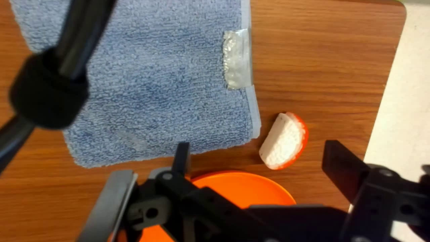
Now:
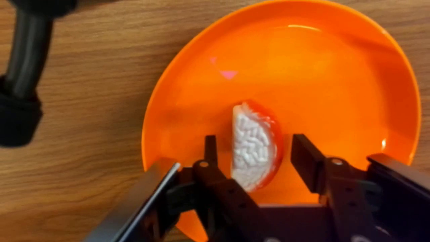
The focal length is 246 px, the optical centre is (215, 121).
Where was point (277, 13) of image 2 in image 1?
[226, 172]
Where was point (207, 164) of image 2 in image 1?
on the gripper
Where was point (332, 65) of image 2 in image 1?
[256, 193]
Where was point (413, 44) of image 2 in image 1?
[302, 183]
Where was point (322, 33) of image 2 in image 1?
[251, 178]
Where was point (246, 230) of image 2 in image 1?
on the gripper
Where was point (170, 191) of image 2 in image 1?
on the gripper
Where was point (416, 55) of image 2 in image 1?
[304, 188]
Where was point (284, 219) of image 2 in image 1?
on the gripper
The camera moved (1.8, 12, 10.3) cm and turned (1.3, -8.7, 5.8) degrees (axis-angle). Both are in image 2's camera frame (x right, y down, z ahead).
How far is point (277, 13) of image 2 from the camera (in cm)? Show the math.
Match in image 1: (226, 172)
Lens distortion: small
Without the rotation = (226, 172) rotated by (-1.3, 8.7, -5.8) degrees = (270, 176)
Parallax in y = 176 - 13 = 163 px
Pixels from centre = 176 - 121 = 55 px
Depth = (focal length * move down - pixels from centre * move ahead) / parallax = (246 * 12 - 55 * 10.3) / 163 = (2952 - 566.5) / 163 = 2385.5 / 163 = 14.6 cm
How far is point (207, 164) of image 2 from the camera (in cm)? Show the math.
Match in image 1: it moves with the camera, so can't triangulate
Depth by eye ~ 12.5 cm
